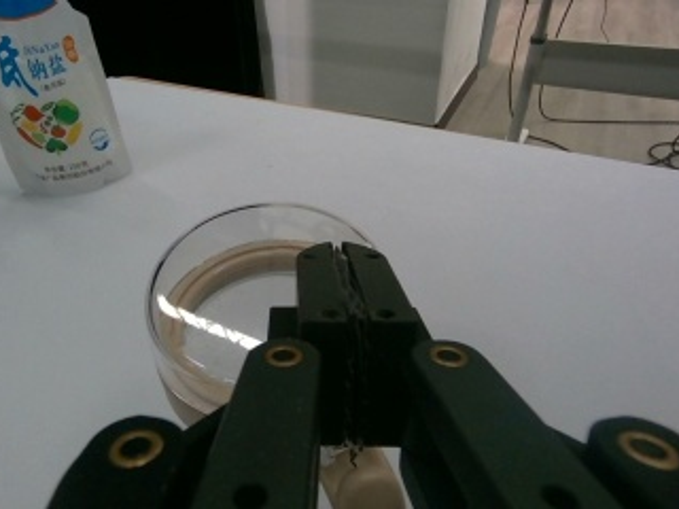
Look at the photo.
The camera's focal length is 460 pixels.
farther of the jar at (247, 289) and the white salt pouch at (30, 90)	The white salt pouch
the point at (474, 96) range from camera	85.7 in
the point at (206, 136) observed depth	18.2 in
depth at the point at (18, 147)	13.8 in
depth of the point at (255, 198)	14.7 in
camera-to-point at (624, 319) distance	10.8 in
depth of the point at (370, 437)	3.3 in
